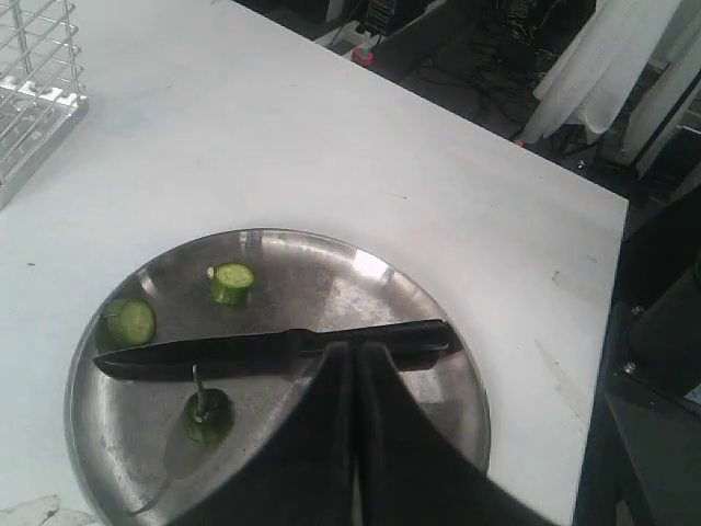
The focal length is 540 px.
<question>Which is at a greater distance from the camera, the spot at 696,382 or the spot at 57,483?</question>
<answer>Looks like the spot at 696,382.</answer>
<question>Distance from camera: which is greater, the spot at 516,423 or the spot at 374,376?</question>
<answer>Looks like the spot at 516,423.</answer>
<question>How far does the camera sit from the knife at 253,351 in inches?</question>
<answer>Maybe 14.3 in.</answer>
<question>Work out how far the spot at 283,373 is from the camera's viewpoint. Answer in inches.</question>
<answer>14.0 in, roughly.</answer>
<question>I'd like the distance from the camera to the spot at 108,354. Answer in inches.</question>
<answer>Looks like 13.1 in.</answer>
